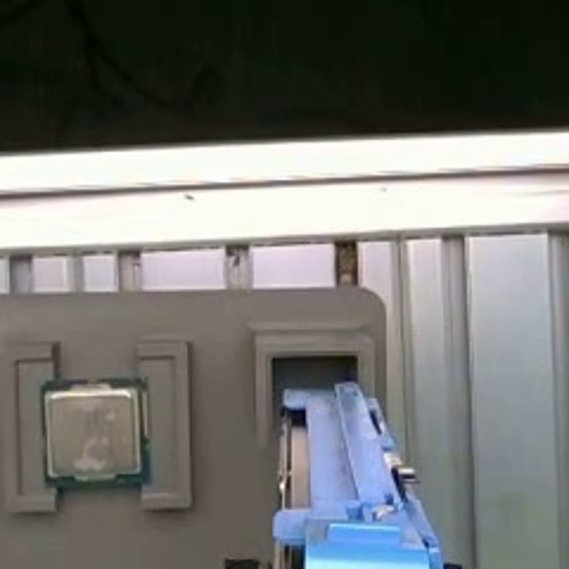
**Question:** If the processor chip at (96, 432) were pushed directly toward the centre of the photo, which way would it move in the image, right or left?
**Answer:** right

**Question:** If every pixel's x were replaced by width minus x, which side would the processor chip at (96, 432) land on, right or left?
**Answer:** right

